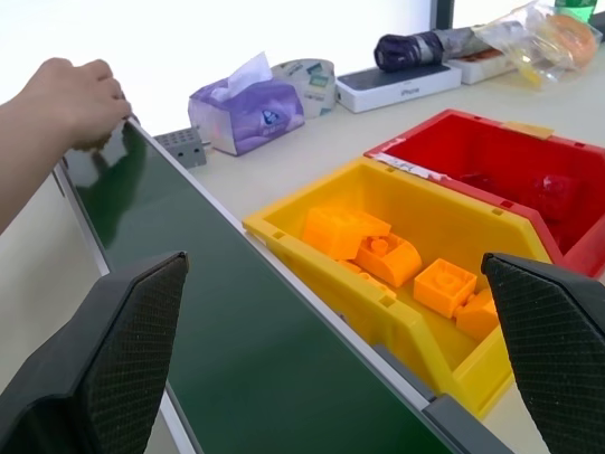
Report the depth value at pixel column 153, row 301.
That's 8.1 centimetres.

Based on this photo, what's the distance between pixel column 489, row 143 and pixel column 180, row 186?
Straight line: 26.7 centimetres.

Report the point-to-point distance between pixel column 153, row 301 and pixel column 406, row 227.
Looks like 27.8 centimetres.

Which of these two is further from the camera: pixel column 44, row 155, pixel column 489, row 143?
Pixel column 489, row 143 sits farther back.

Tell me how far into the scene pixel column 26, row 183 sits, measured from the camera.
It's roughly 29.9 centimetres from the lens.

What is the distance between the camera and pixel column 406, row 227?
Roughly 33.8 centimetres.

